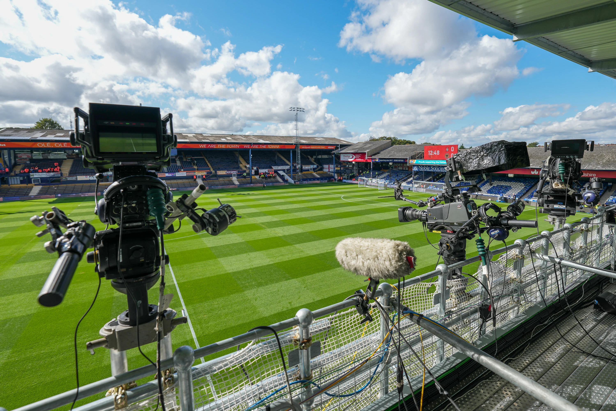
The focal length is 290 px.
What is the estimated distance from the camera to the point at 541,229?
51.0ft

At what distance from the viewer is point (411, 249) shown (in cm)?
195

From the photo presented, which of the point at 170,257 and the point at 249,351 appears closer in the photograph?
the point at 249,351

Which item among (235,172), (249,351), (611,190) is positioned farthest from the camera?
(235,172)

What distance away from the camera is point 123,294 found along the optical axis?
922 cm

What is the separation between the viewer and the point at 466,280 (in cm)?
442

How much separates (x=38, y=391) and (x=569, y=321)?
839cm

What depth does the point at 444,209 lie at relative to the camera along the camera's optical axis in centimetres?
434

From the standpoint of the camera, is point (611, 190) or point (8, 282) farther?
point (611, 190)

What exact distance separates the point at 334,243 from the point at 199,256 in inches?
220

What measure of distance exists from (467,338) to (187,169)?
140 ft

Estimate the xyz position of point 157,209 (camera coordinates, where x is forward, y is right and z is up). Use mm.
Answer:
(2158, -1110, -33)

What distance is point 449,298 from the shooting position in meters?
4.46

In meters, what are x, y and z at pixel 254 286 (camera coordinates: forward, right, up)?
(8.73, -1.59, -2.43)

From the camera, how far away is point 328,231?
49.5ft

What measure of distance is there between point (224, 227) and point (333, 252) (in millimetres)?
9975

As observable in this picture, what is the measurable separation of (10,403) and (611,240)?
38.2 ft

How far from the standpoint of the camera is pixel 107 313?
23.9 ft

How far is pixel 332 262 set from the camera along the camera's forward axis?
10.5 m

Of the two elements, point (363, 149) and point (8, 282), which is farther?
point (363, 149)

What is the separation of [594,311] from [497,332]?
2.07 metres

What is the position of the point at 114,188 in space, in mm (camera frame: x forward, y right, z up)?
(2166, -1432, 129)

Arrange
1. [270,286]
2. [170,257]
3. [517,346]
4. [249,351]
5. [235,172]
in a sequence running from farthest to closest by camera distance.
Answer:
[235,172] > [170,257] > [270,286] > [517,346] > [249,351]
